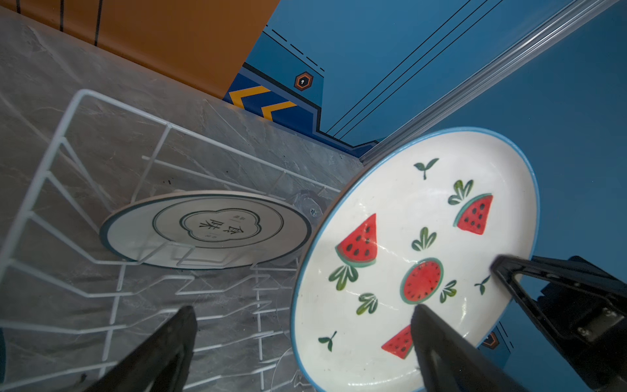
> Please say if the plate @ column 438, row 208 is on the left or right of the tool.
Right.
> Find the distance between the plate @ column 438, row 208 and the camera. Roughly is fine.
0.16 m.
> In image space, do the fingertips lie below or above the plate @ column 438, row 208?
Below.
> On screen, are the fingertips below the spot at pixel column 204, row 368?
No.
